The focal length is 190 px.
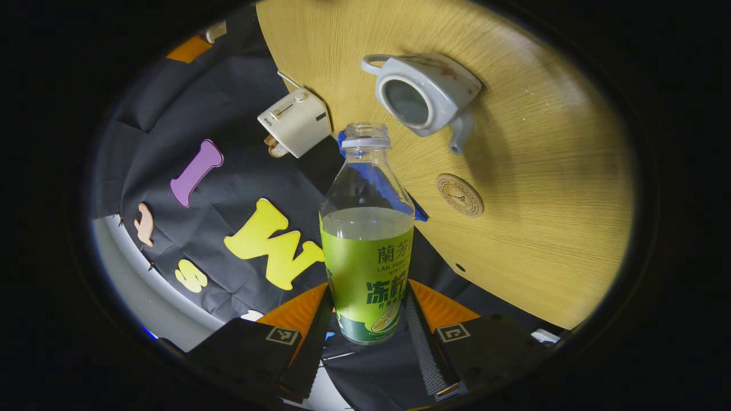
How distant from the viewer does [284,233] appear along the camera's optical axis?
570 mm

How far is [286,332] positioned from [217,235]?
2.383 feet

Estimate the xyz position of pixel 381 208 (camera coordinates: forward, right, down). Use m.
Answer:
(0.093, 0.008, -0.001)

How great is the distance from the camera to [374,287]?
0.098 meters

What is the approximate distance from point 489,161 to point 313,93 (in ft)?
1.566

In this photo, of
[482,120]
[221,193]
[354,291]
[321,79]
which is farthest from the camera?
[221,193]

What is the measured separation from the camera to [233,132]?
0.488m

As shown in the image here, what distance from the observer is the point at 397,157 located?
0.360 metres

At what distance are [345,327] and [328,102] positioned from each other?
0.500 metres

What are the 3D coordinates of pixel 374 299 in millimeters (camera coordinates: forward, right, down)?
(100, 6, 63)

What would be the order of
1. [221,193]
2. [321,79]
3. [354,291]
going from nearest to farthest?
[354,291]
[321,79]
[221,193]

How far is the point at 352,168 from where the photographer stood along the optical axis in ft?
0.328

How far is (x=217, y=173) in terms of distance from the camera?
489 millimetres

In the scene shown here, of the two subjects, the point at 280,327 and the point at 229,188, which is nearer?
the point at 280,327

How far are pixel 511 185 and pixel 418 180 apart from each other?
21.1 centimetres

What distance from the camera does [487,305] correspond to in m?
0.599

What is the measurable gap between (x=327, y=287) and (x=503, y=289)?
52.0 centimetres

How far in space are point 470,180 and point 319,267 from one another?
0.574 metres

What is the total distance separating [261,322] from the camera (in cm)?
7.1

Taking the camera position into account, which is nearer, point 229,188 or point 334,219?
point 334,219

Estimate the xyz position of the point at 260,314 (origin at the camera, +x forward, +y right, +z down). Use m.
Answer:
(0.618, -0.498, 0.561)

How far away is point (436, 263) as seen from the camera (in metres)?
0.707
